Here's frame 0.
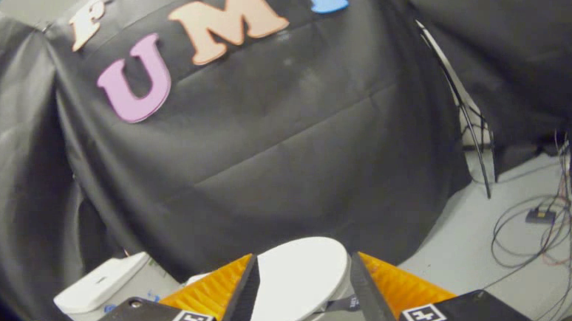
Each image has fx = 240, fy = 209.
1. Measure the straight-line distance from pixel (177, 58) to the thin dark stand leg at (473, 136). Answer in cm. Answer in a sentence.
A straight line from pixel (177, 58) to the thin dark stand leg at (473, 136) would be 123.0 cm long.
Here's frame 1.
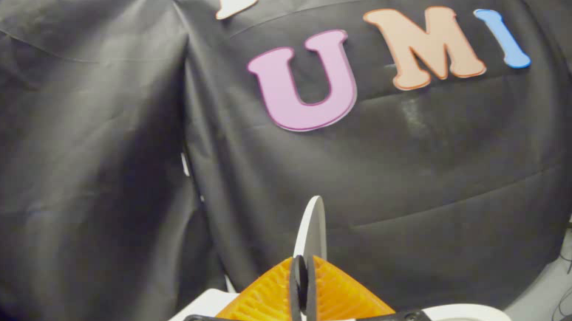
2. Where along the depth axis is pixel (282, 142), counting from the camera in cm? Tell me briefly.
The photo places pixel (282, 142) at a depth of 67.7 cm.
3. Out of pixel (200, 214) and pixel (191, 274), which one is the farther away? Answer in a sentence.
In this photo, of pixel (200, 214) and pixel (191, 274), the more distant one is pixel (200, 214).
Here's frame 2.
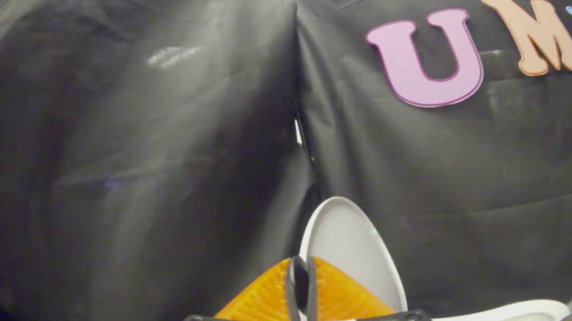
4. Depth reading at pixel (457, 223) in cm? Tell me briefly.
The distance from the camera to pixel (457, 223) is 47.8 cm.
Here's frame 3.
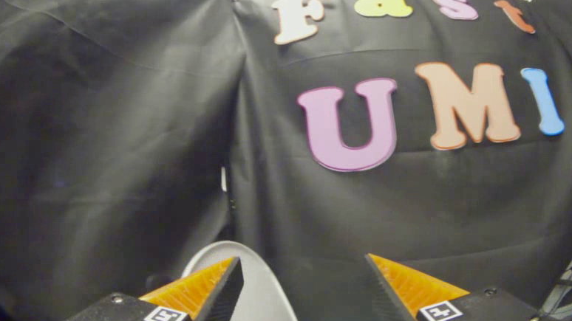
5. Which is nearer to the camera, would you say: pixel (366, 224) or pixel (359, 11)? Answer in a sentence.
Of pixel (366, 224) and pixel (359, 11), the shallower in depth is pixel (366, 224).
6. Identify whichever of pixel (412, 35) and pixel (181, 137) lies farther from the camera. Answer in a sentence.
Of pixel (412, 35) and pixel (181, 137), the one with the larger depth is pixel (412, 35).
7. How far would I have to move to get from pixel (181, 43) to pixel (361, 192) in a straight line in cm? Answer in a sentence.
The segment joining pixel (181, 43) and pixel (361, 192) has a length of 80.3 cm.
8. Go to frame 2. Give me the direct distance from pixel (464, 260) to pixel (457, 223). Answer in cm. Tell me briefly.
As the crow flies, pixel (464, 260) to pixel (457, 223) is 13.7 cm.
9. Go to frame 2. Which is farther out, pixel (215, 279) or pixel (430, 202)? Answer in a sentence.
Of pixel (215, 279) and pixel (430, 202), the more remote from the camera is pixel (430, 202).
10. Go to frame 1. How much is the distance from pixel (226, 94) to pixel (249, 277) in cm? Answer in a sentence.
A string stretched from pixel (226, 94) to pixel (249, 277) would measure 65.9 cm.
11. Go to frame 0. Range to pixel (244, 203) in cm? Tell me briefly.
The distance between the lens and pixel (244, 203) is 73.5 cm.
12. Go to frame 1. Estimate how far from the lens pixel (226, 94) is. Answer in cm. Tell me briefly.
The range from the camera to pixel (226, 94) is 74.8 cm.
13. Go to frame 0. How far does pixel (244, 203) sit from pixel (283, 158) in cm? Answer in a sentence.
A string stretched from pixel (283, 158) to pixel (244, 203) would measure 20.4 cm.
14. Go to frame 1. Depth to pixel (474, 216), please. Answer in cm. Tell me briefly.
The range from the camera to pixel (474, 216) is 49.7 cm.
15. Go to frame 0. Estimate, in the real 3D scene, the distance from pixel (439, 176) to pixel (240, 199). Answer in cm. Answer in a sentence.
Measured point to point, pixel (439, 176) and pixel (240, 199) are 73.9 cm apart.
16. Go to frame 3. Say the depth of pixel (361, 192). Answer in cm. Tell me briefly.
Looking through the camera, pixel (361, 192) is about 66.5 cm away.
